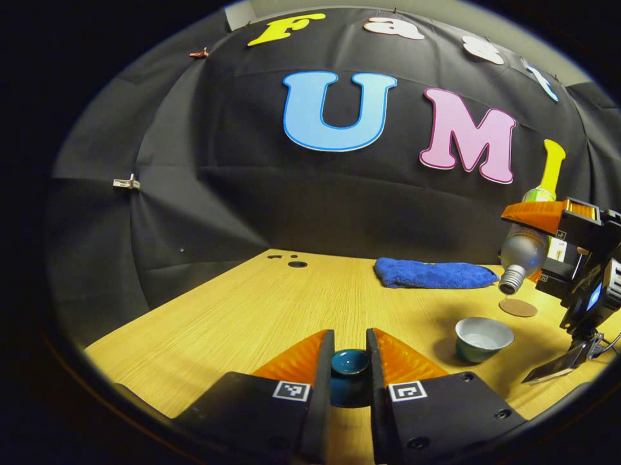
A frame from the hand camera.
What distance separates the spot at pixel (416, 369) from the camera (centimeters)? About 7.1 cm.
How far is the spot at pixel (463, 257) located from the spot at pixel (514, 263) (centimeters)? About 52.2 cm.
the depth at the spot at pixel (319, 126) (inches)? About 20.6 in.
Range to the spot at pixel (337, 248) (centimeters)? About 65.8 cm.
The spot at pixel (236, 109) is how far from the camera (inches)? About 21.2 in.
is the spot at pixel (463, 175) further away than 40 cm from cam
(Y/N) Y.
